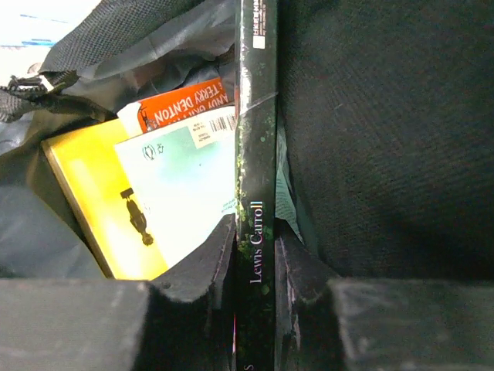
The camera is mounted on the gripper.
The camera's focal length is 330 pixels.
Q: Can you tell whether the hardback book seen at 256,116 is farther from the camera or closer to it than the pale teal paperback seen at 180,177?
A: Closer
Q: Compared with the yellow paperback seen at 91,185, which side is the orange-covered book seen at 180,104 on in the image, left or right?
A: Right
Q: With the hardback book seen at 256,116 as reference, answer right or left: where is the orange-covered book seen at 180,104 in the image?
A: Left
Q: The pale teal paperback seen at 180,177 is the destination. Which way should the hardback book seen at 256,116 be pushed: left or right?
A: Left
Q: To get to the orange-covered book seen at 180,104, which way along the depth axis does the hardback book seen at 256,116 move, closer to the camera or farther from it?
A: Farther
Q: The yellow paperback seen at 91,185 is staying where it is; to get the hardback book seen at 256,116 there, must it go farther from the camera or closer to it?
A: Farther
